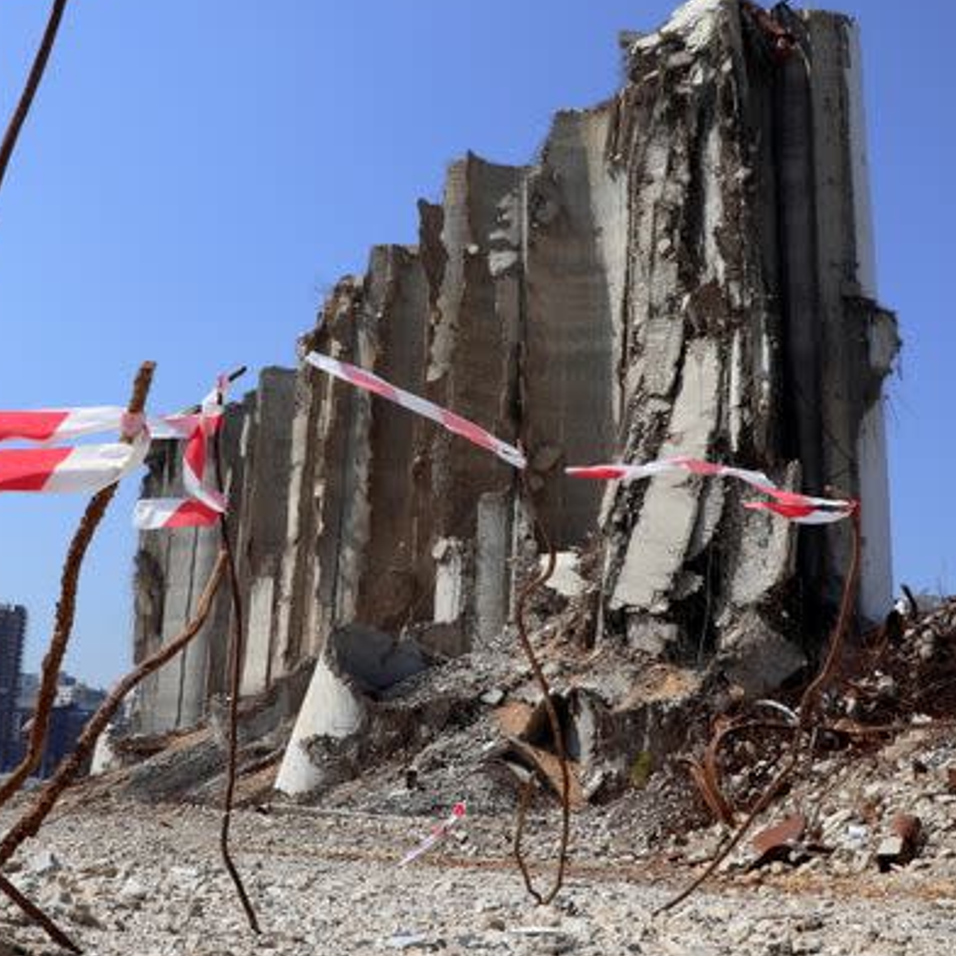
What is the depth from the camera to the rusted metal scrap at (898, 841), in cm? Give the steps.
Edges: (898, 811), (898, 866)
Real size across the line of sight ≈ 35.0 cm
Size in the image = 866 - 811 = 55 px
Focal length ≈ 1400 px
Depth = focal length · real size / size in the image = 1400 · 35.0 / 55 = 890.9 cm
